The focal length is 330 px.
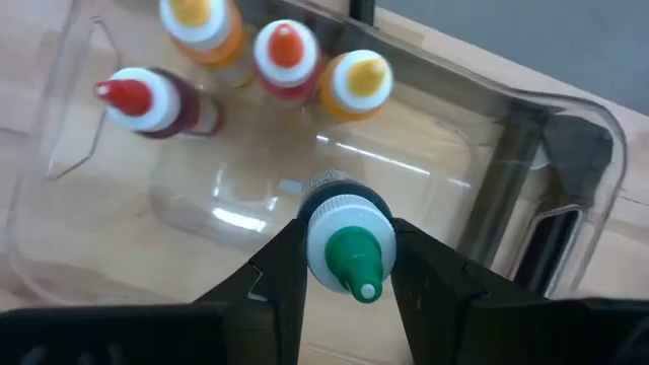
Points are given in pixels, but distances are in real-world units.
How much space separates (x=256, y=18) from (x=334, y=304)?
8.62 inches

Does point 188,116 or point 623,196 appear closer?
point 188,116

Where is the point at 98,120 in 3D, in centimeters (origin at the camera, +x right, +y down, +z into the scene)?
(-15.9, -4.4, 23.3)

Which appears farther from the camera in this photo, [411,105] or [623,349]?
[411,105]

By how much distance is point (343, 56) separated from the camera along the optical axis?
0.492ft

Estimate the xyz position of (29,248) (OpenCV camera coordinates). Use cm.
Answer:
(-21.4, 5.0, 23.9)

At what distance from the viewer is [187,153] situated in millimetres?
241

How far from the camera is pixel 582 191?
0.24 metres

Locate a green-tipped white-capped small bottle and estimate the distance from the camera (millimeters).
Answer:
[351,246], 85 millimeters

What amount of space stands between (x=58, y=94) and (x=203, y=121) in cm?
12.7

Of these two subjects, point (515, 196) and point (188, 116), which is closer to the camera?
point (188, 116)

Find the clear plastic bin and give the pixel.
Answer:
[527, 132]

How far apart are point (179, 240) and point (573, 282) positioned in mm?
327

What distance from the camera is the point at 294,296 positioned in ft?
0.25

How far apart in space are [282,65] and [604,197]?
29.1 cm

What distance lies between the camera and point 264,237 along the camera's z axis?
0.25 metres

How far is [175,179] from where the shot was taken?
242 mm

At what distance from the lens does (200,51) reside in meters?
0.15

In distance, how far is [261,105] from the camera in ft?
0.79
